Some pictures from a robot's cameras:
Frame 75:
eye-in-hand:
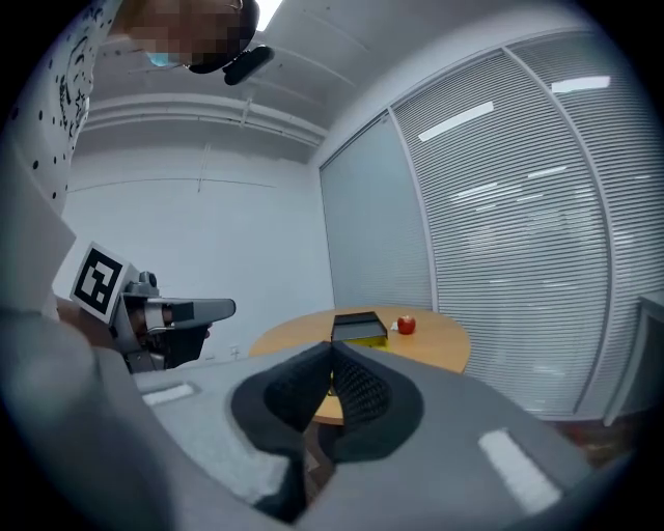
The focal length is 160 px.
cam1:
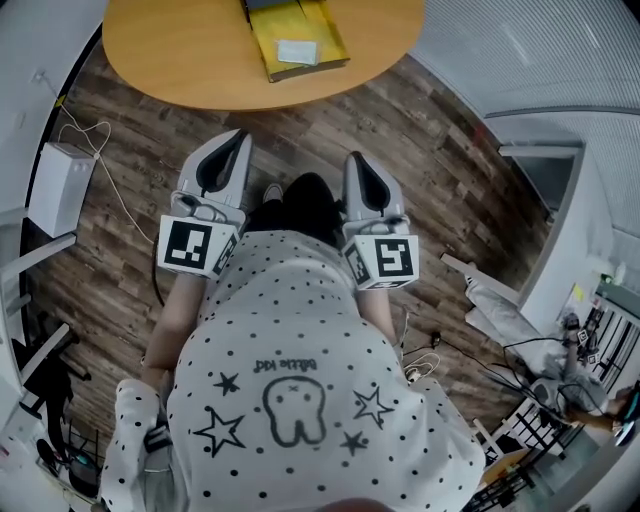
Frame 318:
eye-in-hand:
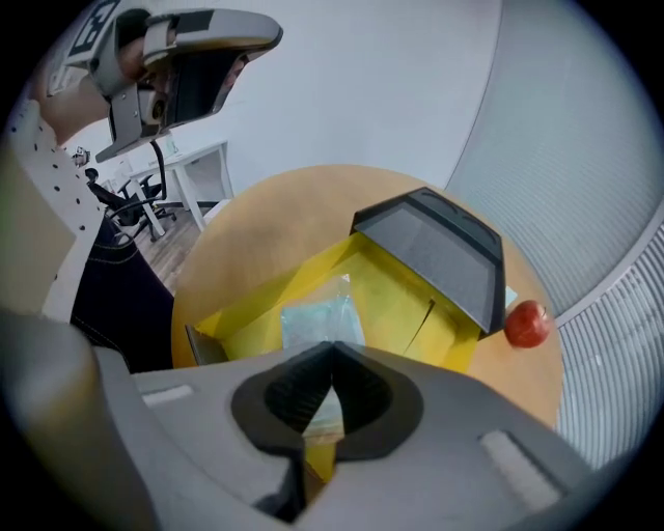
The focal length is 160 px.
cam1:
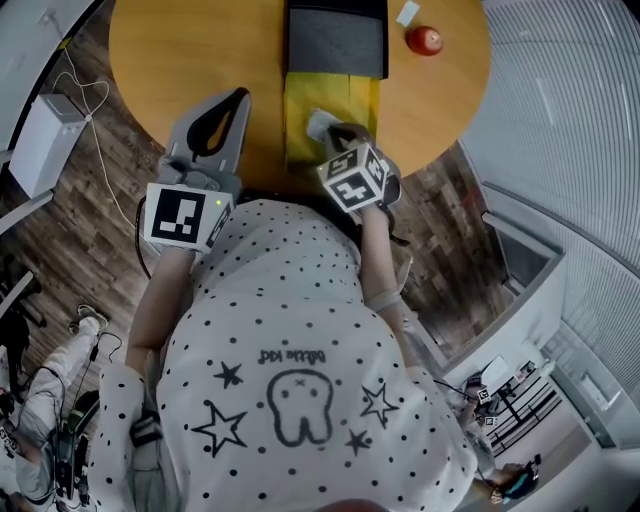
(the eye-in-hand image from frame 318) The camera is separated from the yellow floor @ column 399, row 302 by 19.5 centimeters.
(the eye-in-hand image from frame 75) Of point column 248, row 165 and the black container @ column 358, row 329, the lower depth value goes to the black container @ column 358, row 329.
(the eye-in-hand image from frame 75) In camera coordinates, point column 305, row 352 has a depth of 9.0 centimeters.
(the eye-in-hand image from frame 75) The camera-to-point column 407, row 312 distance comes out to 92.0 centimeters.
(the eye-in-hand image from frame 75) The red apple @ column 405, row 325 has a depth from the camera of 62.3 centimeters.
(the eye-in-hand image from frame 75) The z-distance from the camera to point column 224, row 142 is 147.8 centimeters.
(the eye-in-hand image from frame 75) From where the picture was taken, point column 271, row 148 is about 185.8 centimeters away.
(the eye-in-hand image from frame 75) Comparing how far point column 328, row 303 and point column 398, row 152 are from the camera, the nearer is point column 398, row 152.
